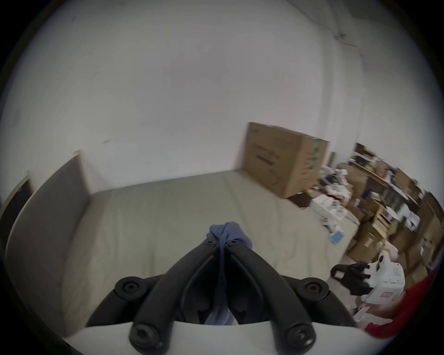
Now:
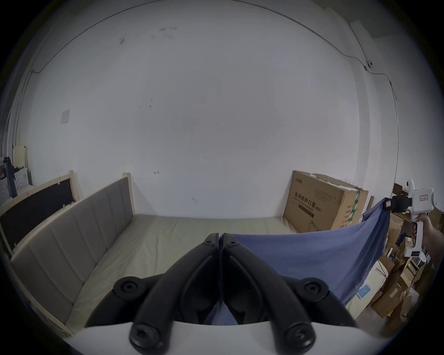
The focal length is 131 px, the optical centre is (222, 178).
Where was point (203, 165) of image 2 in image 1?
[151, 124]
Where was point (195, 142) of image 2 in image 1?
[141, 102]
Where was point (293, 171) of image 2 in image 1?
[249, 123]
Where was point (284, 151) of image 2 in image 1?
[236, 102]
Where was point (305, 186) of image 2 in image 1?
[261, 135]
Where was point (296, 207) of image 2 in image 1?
[254, 158]
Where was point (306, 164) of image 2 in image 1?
[262, 116]
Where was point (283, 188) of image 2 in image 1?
[238, 141]
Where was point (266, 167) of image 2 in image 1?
[218, 119]
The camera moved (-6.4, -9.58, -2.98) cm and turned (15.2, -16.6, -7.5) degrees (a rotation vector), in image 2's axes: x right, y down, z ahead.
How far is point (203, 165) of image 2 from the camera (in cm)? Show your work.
Same point in image 1: (151, 124)
Lens distortion: too large to triangulate
Depth ≈ 105.8 cm
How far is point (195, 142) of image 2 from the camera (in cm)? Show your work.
Same point in image 1: (141, 102)
Lens distortion: too large to triangulate
Depth ≈ 100.3 cm
